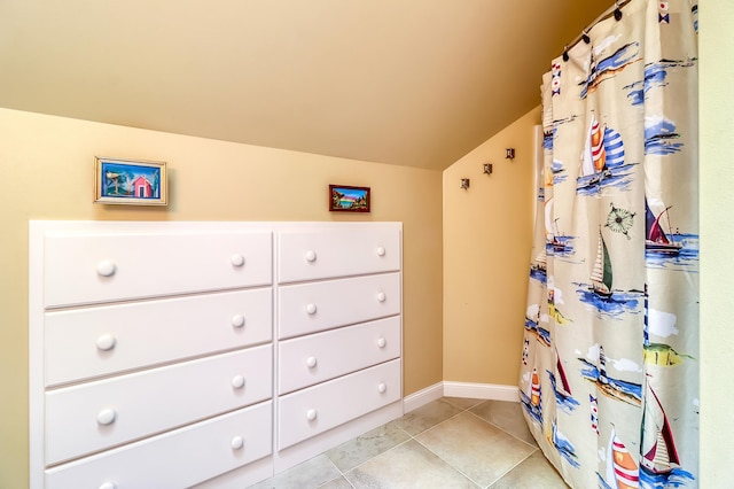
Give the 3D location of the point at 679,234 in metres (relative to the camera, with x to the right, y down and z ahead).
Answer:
(0.98, -0.03, 0.98)

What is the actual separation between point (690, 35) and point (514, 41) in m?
0.72

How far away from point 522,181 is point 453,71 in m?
0.92

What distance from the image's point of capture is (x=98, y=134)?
3.80 ft

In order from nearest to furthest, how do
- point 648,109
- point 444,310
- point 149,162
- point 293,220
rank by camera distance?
point 648,109 < point 149,162 < point 293,220 < point 444,310

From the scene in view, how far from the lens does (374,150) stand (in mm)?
1790

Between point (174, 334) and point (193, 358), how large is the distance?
0.13m

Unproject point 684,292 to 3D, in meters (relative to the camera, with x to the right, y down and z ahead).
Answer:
(0.99, 0.15, 0.97)

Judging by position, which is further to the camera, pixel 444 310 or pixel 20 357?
pixel 444 310

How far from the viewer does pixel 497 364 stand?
2150 mm

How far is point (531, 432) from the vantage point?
69.3 inches

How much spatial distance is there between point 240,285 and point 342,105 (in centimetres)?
97

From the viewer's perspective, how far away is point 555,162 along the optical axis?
1486 millimetres

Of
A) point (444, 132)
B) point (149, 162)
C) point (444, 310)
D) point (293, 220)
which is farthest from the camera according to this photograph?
point (444, 310)

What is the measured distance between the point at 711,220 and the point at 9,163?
6.53 ft

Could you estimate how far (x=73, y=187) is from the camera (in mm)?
1122

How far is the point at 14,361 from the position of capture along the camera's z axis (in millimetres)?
1043

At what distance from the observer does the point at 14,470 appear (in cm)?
105

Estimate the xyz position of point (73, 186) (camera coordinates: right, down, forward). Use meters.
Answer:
(-1.06, -0.21, 1.12)

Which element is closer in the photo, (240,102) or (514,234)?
(240,102)

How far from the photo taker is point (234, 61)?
118 cm

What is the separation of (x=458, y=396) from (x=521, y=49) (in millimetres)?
2176

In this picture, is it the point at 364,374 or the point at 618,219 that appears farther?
the point at 364,374
